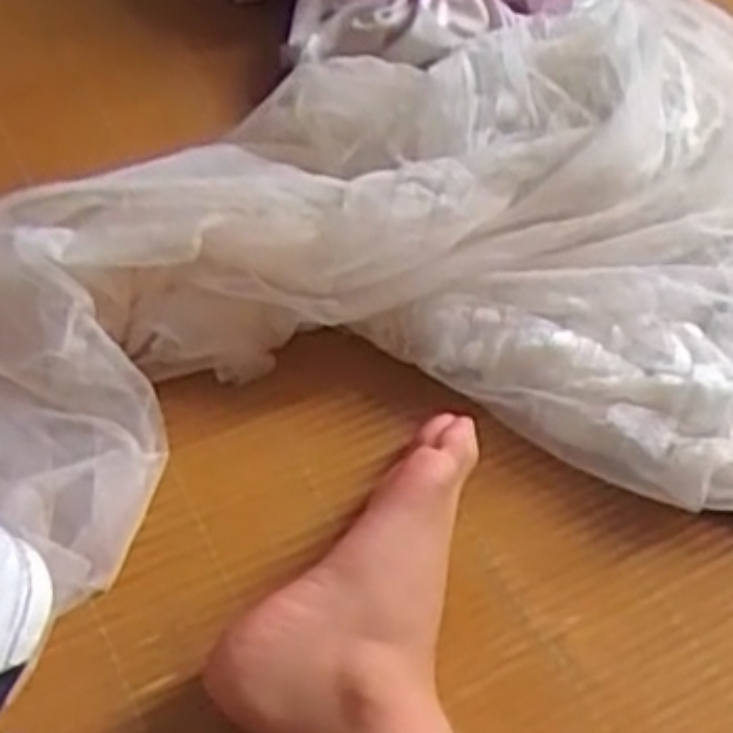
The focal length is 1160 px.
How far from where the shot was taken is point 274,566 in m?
0.569

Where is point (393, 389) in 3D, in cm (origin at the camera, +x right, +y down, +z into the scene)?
(1.5, 1.3, 63.3)

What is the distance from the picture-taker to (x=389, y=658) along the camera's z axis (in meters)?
0.481

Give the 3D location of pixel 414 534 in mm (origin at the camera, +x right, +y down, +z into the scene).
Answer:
(21, 74, 512)

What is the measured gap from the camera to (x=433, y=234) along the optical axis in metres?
0.591

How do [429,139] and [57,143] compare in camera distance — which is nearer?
[429,139]

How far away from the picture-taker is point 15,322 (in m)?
0.568

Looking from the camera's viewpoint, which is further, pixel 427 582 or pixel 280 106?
pixel 280 106

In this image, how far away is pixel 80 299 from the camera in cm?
56.3

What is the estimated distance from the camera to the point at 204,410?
24.67 inches

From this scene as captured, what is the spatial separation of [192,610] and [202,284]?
6.68 inches

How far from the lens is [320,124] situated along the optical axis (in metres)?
0.697

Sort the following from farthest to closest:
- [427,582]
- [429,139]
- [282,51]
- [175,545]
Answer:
[282,51] → [429,139] → [175,545] → [427,582]

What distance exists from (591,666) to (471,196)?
0.808 feet

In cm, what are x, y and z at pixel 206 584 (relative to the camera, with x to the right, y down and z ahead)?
(-7.6, 10.5, 55.7)

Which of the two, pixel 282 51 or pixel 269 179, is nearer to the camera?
pixel 269 179

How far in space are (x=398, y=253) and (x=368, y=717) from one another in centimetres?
23.5

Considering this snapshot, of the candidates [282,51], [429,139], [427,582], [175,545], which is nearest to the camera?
[427,582]

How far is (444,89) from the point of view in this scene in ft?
2.229

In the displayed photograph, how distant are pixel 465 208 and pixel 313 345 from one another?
0.111m

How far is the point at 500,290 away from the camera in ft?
2.019

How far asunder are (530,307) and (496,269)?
0.096ft

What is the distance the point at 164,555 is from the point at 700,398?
0.276 m
